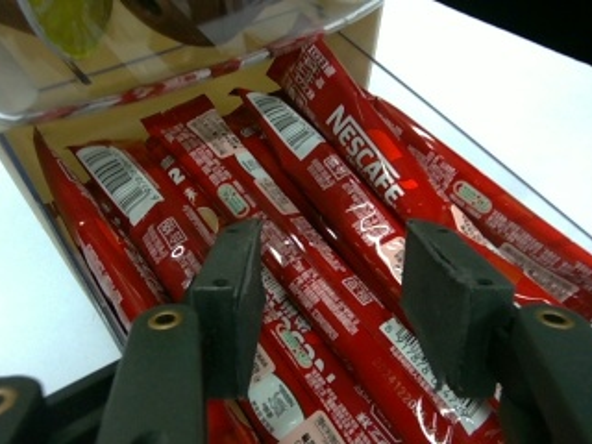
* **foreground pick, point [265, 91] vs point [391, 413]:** point [391, 413]
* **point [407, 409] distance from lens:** 98 mm
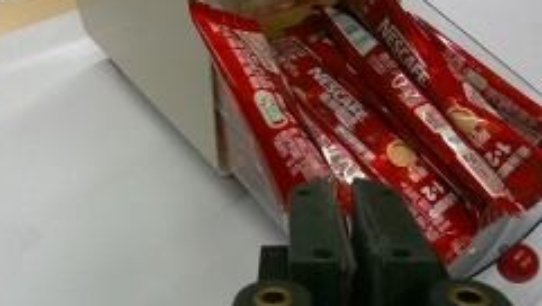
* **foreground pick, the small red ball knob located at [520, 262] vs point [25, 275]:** the small red ball knob located at [520, 262]
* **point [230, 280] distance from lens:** 230 mm
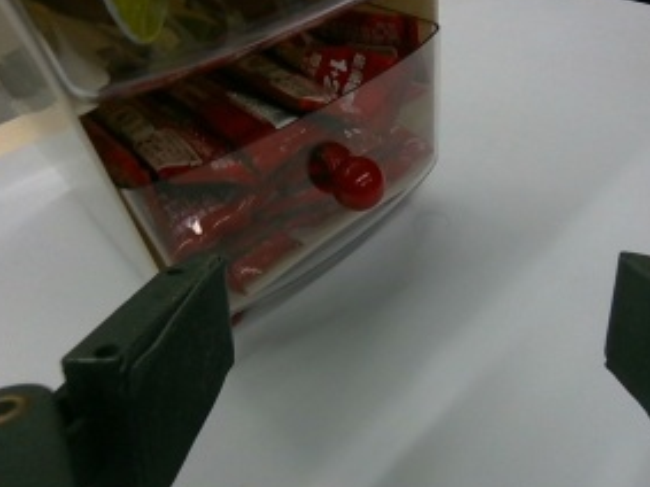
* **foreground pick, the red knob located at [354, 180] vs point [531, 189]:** the red knob located at [354, 180]
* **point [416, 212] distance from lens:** 226 mm
